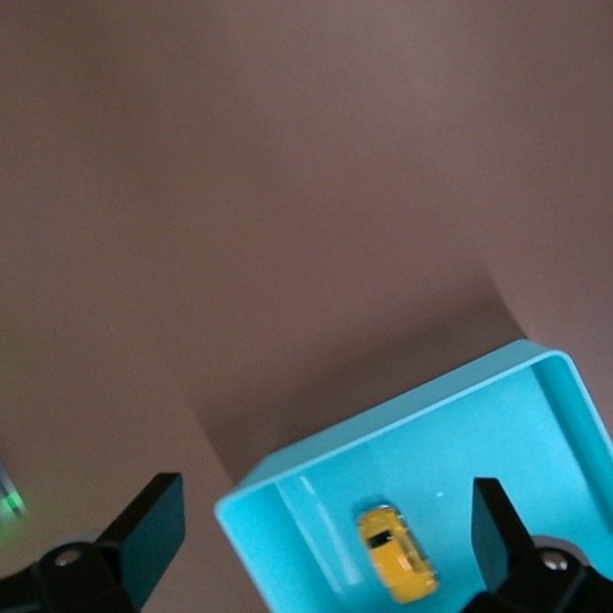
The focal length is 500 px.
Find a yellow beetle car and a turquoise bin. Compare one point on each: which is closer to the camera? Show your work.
Yellow beetle car: pixel (397, 552), depth ~ 47.5 cm
Turquoise bin: pixel (387, 416), depth ~ 41.9 cm
Comparison: 41.9 < 47.5
Closer to the camera: turquoise bin
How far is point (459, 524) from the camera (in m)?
0.51
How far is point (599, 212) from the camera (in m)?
0.45
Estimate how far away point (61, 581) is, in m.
0.10
